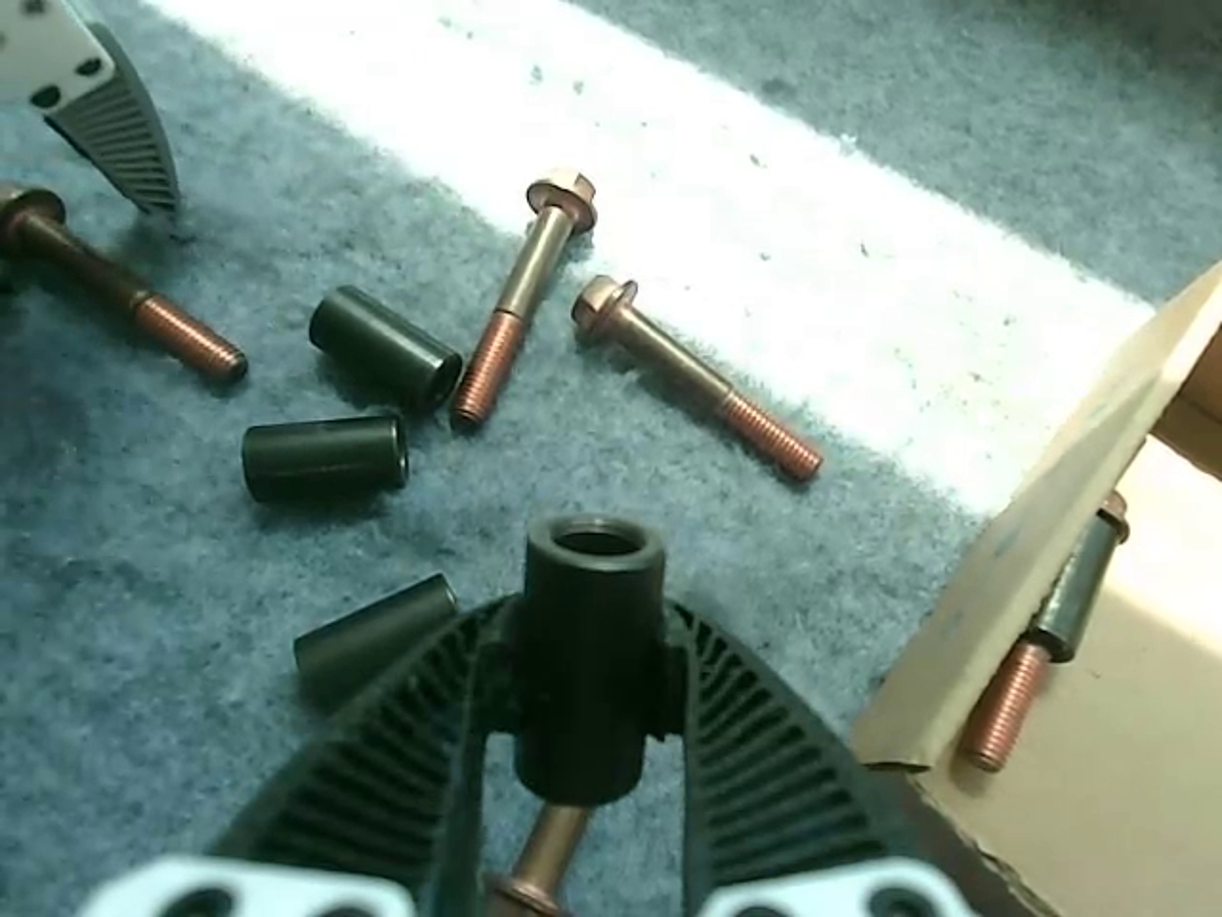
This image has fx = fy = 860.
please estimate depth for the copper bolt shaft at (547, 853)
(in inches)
about 6.9 in
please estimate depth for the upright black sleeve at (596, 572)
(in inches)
about 4.4 in
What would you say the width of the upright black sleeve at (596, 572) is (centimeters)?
about 2.0 cm
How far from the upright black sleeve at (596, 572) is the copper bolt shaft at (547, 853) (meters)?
about 0.090 m
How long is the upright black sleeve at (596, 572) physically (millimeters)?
about 40 mm
